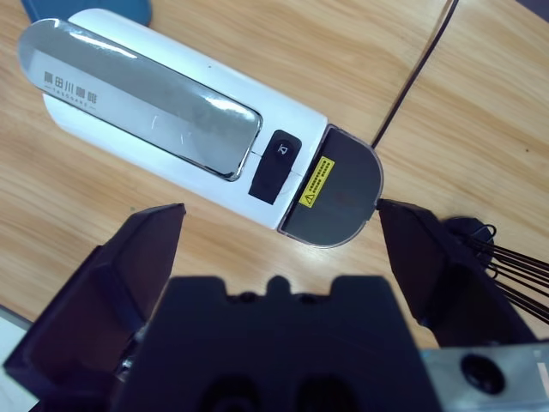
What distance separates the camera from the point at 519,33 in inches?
13.57

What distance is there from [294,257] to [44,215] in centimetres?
41.3

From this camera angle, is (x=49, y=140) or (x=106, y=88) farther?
(x=49, y=140)

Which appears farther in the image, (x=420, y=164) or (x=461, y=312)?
(x=420, y=164)

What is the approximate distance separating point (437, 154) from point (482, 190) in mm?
91

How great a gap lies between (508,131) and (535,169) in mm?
75

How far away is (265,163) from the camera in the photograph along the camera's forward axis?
170 mm

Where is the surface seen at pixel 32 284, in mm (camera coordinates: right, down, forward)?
(-429, 115, 428)

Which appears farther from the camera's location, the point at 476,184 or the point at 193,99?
the point at 476,184

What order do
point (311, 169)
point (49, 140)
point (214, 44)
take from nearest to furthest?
1. point (311, 169)
2. point (214, 44)
3. point (49, 140)

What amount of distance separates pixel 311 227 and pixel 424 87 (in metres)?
0.294

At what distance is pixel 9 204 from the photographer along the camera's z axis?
406mm

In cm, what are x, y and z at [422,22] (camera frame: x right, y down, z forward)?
(19.6, -27.1, 34.7)

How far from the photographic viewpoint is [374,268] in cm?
41.0

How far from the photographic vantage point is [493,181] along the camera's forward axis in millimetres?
381

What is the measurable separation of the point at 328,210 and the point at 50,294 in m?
0.503

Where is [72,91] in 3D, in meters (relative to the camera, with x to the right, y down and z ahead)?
(-0.139, -0.084, 0.166)

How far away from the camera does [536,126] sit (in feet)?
1.201

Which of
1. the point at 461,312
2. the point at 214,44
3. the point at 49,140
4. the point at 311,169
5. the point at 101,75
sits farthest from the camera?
the point at 49,140

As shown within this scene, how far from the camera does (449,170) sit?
381 mm

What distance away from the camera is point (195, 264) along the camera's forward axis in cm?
41.5

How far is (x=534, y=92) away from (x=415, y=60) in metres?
0.186

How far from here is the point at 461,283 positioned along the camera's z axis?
0.071 m
